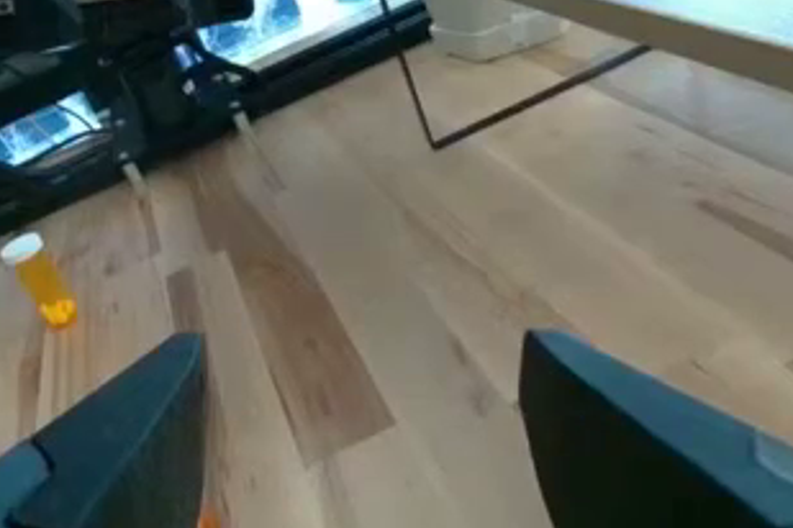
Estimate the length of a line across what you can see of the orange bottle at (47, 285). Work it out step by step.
Real size ≈ 6.5 cm
Endpoints: (14, 238), (71, 320)
Size in the image = sqrt((71 - 14)^2 + (320 - 238)^2) = 100 px
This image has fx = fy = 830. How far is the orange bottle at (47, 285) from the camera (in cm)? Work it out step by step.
Distance = focal length * real size / size in the image = 830 * 6.5 / 100 = 54.0 cm
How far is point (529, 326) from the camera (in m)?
0.369
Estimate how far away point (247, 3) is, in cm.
58.8
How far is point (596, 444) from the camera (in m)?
0.085
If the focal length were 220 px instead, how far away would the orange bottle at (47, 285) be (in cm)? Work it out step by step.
Distance = focal length * real size / size in the image = 220 * 6.5 / 100 = 14.3 cm
